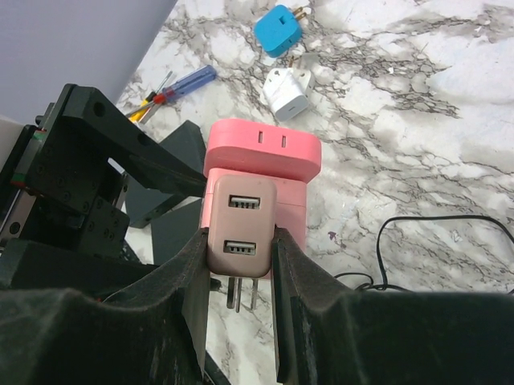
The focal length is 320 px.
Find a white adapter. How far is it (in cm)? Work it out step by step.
Pixel: (287, 86)
Opposite edges: (262, 87), (307, 99)
Size in pixels = √((307 - 262)² + (99 - 87)²) = 47 px
True size ≈ 5.8 cm
Distance = focal length · true size / size in pixels = 320 · 5.8 / 47 = 39.5 cm
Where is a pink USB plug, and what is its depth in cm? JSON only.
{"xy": [246, 150], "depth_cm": 16.3}
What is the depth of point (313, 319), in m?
0.04
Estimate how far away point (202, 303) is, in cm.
10.8
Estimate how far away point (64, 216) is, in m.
0.18
